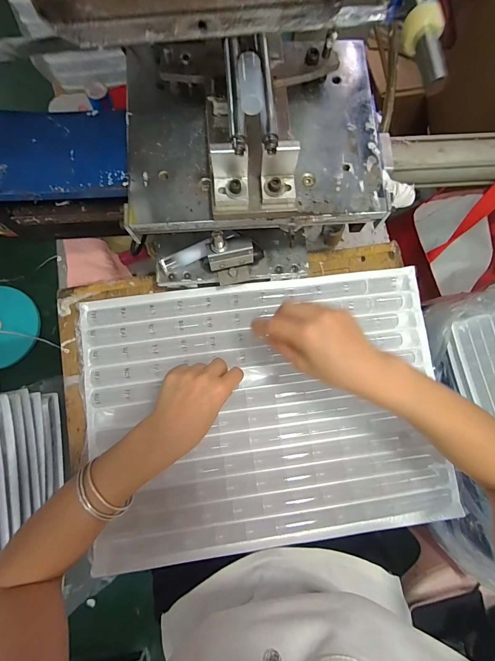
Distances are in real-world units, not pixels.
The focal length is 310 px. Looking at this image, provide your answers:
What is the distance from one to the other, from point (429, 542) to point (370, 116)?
785mm

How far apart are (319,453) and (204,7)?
41.6cm

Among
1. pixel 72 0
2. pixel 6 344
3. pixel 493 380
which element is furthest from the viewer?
pixel 6 344

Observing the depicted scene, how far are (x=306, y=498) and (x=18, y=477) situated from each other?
1.719ft

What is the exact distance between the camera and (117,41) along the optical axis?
7.80 inches

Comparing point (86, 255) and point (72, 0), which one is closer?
point (72, 0)

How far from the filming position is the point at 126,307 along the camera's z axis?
0.414 metres

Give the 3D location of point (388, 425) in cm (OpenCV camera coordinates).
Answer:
(18.4, 12.6, 38.9)

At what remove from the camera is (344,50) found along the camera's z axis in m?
0.338

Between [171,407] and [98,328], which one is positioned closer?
[171,407]

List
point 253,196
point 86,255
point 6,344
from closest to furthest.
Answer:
1. point 253,196
2. point 86,255
3. point 6,344

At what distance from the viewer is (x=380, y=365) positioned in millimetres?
272

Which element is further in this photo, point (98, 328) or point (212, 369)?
point (98, 328)

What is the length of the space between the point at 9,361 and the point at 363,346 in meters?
1.217

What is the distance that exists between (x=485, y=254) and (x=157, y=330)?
0.689 m

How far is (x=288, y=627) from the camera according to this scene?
20.8 cm

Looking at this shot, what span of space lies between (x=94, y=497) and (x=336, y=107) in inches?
17.70

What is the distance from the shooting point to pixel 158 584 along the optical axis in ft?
1.431

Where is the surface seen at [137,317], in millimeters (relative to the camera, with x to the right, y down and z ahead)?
(-145, -15, 412)

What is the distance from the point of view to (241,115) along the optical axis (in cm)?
26.3

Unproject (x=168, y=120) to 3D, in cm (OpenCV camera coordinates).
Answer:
(-7.9, -20.9, 32.1)

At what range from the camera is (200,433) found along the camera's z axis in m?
0.304

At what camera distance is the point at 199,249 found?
0.395 m
